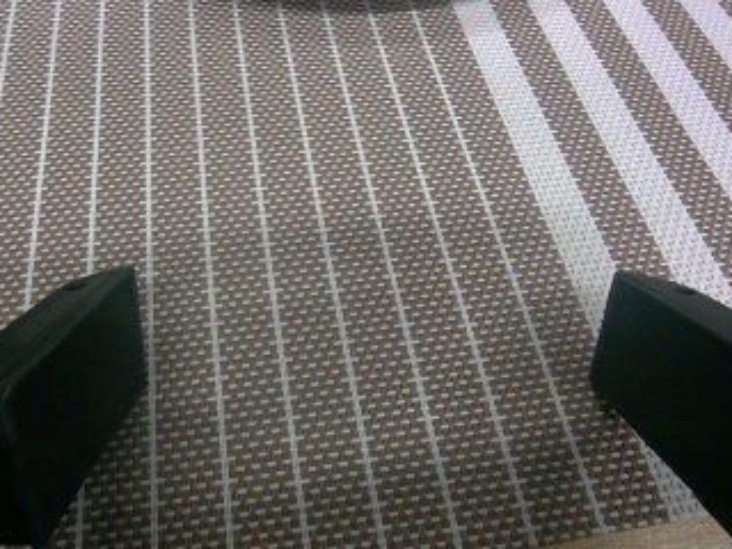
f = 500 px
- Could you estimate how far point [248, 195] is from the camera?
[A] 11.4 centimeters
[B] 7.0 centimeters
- A
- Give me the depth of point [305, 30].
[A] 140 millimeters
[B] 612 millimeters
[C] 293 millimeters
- A
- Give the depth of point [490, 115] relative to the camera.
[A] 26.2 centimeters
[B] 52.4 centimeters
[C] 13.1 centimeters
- C
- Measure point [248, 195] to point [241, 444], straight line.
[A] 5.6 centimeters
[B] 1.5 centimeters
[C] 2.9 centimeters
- A
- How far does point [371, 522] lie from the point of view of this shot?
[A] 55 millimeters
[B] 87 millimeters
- B
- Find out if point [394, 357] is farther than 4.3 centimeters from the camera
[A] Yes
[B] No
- A
